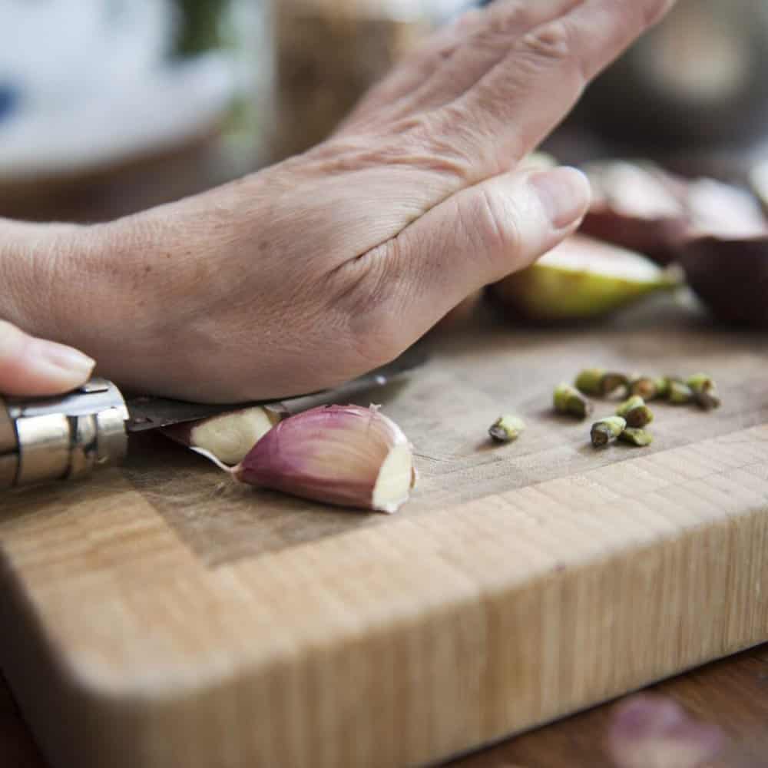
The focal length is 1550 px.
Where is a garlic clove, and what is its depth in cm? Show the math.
Position in the image: (334, 459)
Edges: (248, 453), (412, 464)
Size in pixels = sqrt((412 - 248)**2 + (464 - 453)**2) = 164 px
True size ~ 2.8 cm
Depth = focal length * true size / size in pixels = 1550 * 2.8 / 164 = 26.5 cm
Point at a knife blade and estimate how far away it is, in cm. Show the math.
Position in the image: (292, 405)
Edges: (126, 423), (425, 361)
Size in pixels = sqrt((425 - 126)**2 + (423 - 361)**2) = 305 px
True size ~ 5.9 cm
Depth = focal length * true size / size in pixels = 1550 * 5.9 / 305 = 30.0 cm
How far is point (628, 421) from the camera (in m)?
0.298
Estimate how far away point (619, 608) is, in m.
0.251
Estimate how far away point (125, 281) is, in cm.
29.3
